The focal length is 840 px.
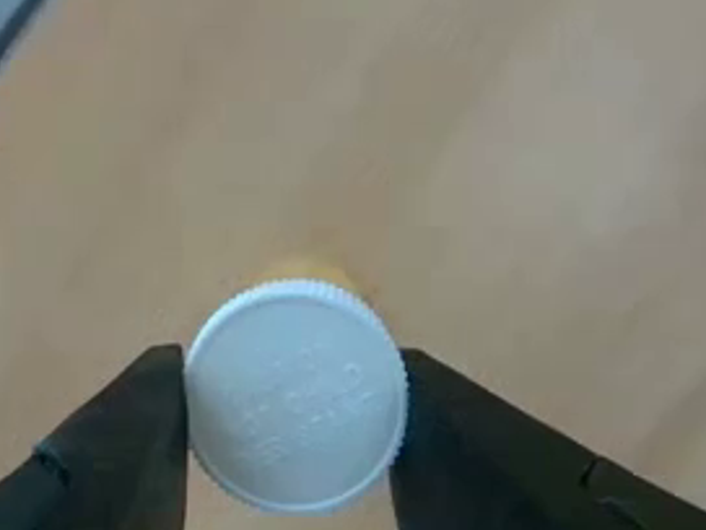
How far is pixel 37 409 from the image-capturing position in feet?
0.51

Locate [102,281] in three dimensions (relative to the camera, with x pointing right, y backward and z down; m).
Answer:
(-0.048, -0.157, 0.003)

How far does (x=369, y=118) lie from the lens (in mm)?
162

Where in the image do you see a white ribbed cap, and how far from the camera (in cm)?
(294, 396), 9.6 cm

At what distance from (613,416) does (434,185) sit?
5.3 centimetres

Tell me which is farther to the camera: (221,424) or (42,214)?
(42,214)

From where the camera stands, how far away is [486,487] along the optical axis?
0.08 m

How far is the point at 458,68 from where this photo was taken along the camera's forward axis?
163 mm

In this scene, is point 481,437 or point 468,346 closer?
point 481,437

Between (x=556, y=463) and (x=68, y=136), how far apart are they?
0.12m

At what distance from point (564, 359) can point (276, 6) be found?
0.09 m

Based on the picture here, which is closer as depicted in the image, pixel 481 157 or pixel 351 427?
pixel 351 427

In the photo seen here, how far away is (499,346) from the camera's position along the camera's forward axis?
16.1 cm

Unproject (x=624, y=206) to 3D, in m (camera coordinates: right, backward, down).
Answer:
(0.049, -0.164, -0.011)

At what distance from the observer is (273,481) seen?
0.315 feet

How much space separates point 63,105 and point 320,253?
0.06 metres

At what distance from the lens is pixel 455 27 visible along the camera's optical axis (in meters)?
0.16

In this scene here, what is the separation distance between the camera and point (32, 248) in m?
0.16
